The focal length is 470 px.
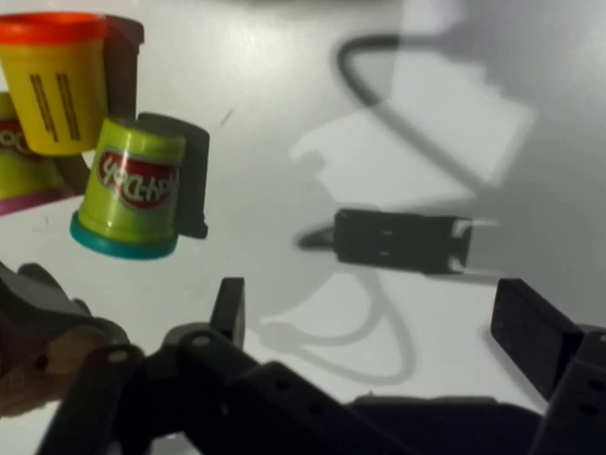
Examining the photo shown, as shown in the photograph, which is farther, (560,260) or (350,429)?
(560,260)

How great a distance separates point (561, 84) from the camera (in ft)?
0.642

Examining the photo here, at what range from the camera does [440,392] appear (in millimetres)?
262

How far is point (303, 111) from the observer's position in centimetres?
21.8

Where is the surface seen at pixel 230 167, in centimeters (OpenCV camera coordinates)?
(-3.7, -3.0, 23.4)

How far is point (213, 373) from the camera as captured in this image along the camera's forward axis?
0.331ft

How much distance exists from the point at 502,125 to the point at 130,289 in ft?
0.708

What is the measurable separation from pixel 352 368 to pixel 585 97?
0.174m

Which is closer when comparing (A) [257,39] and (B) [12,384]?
(A) [257,39]

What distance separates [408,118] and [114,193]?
5.30 inches

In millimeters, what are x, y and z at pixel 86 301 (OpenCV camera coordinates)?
(-134, 46, 283)

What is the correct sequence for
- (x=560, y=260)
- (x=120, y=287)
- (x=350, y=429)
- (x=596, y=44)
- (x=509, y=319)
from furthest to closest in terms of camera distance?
(x=120, y=287)
(x=560, y=260)
(x=596, y=44)
(x=509, y=319)
(x=350, y=429)

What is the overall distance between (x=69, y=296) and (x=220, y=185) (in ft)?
0.426

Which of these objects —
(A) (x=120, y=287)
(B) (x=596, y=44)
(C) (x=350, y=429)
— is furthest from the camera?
(A) (x=120, y=287)

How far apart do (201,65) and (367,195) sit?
0.100 metres

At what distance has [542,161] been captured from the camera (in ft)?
0.683

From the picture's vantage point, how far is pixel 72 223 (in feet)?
0.706

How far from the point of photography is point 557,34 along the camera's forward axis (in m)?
0.190

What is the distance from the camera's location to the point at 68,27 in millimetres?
185

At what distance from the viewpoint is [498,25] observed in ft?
0.629

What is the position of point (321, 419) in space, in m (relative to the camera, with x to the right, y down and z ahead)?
(0.003, 0.034, 0.082)

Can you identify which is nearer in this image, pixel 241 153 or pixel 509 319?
pixel 509 319

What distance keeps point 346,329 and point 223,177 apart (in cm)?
10.6
